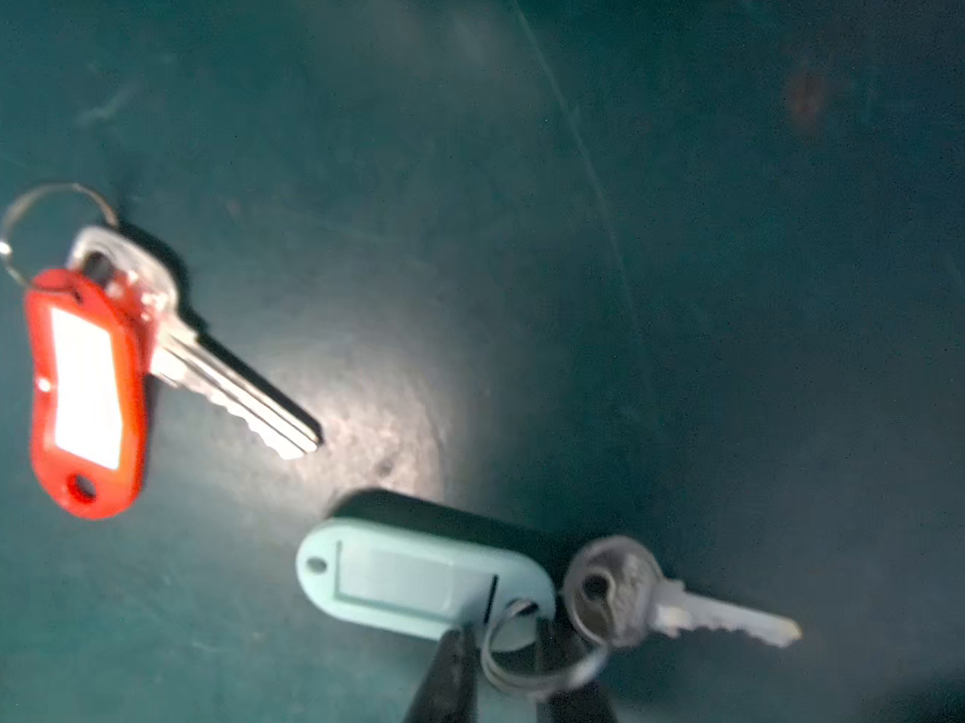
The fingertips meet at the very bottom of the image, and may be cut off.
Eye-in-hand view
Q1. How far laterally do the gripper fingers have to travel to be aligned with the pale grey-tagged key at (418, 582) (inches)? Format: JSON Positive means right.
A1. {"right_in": -0.7}

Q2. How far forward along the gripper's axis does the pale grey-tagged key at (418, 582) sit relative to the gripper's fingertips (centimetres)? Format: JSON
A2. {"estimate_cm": 0.6}

